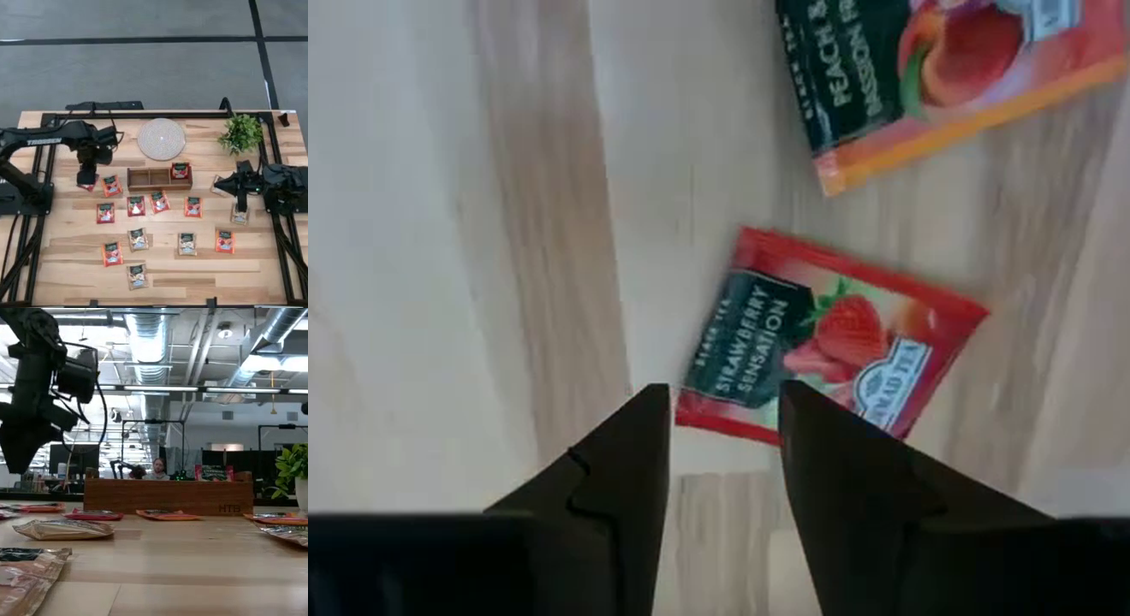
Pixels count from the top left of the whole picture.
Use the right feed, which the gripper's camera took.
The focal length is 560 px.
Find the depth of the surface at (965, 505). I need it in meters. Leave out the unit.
0.062
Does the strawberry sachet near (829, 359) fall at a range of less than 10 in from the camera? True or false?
true
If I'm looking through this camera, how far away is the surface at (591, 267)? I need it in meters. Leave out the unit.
0.153
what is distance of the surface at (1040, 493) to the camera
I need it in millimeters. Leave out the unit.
202
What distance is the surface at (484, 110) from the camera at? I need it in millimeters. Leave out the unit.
134
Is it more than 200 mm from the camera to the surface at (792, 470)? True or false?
false
